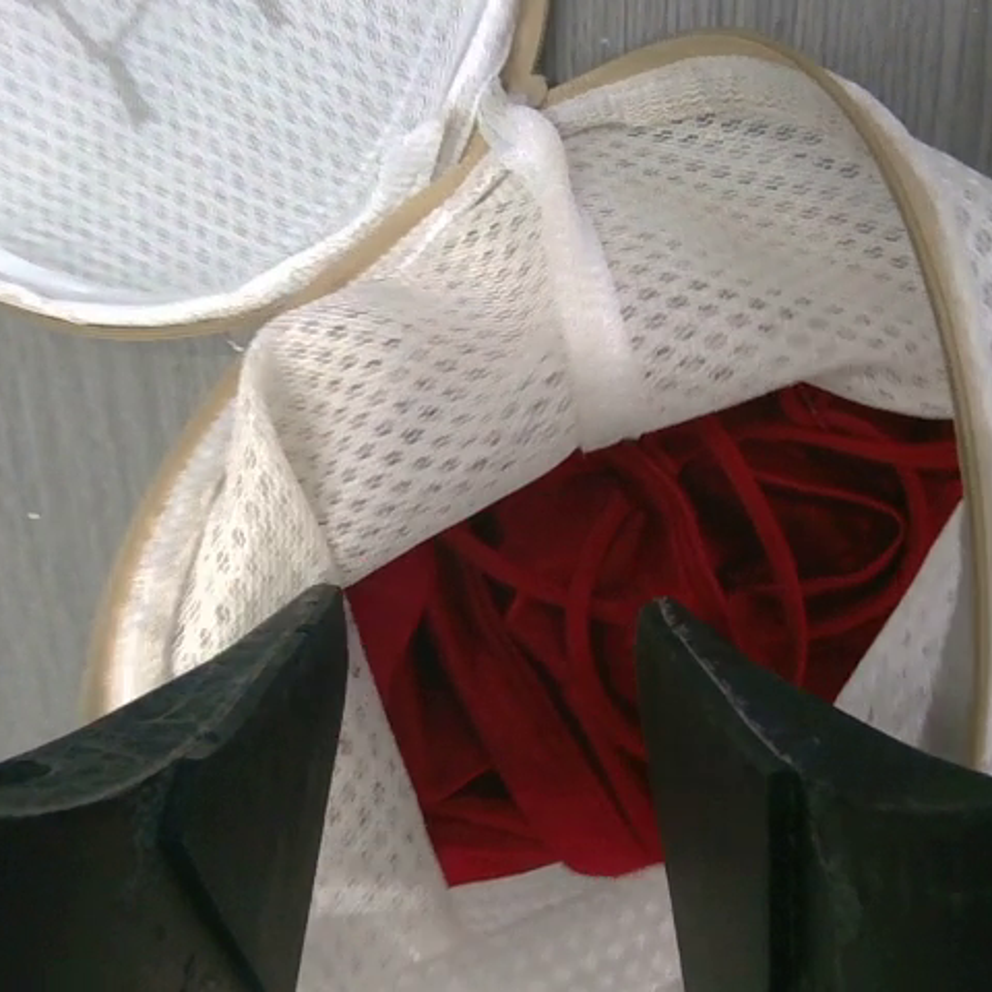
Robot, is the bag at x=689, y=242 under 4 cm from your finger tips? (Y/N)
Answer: N
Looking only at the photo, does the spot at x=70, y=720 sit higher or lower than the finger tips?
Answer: lower
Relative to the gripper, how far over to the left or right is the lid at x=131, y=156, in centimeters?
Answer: 7.7 cm to the left
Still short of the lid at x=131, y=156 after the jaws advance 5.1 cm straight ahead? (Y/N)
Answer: Y
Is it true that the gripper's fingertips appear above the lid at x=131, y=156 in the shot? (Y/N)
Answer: N
